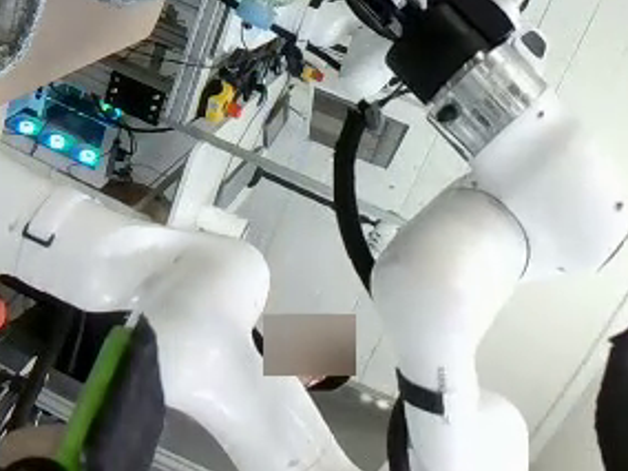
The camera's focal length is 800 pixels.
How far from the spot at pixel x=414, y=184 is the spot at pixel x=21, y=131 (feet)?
6 ft
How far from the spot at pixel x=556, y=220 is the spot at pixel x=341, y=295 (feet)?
12 ft
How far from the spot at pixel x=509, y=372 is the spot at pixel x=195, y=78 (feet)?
10 ft
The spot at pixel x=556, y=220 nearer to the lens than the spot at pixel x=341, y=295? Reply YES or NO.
YES
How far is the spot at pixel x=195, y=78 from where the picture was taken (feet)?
6 ft
